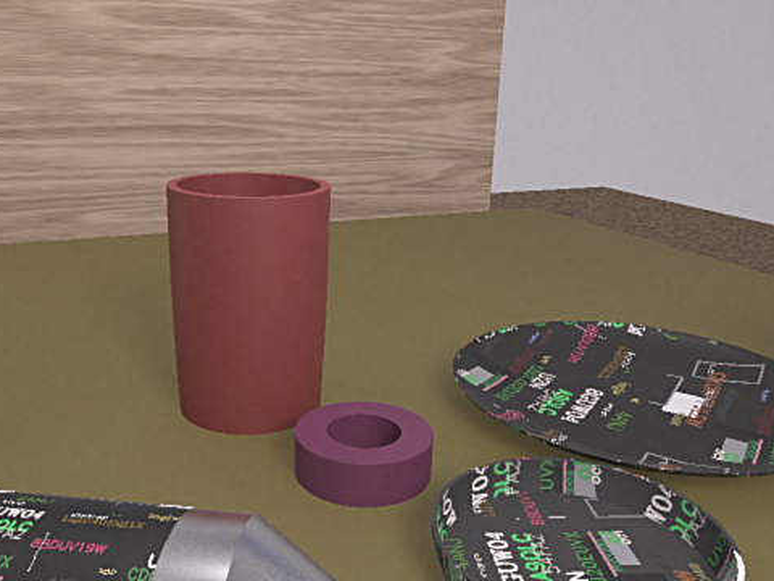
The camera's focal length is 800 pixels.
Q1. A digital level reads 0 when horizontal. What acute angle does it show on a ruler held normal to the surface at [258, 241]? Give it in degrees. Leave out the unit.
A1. 0

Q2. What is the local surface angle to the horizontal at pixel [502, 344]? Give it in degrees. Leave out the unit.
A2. 24

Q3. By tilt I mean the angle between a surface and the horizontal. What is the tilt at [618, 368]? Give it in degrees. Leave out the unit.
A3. 0

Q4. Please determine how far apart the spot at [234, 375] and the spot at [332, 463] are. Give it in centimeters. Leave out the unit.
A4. 7.3

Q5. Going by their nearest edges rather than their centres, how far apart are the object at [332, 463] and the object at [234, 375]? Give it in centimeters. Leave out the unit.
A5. 2.0

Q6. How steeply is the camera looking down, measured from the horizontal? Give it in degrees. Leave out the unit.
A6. 17

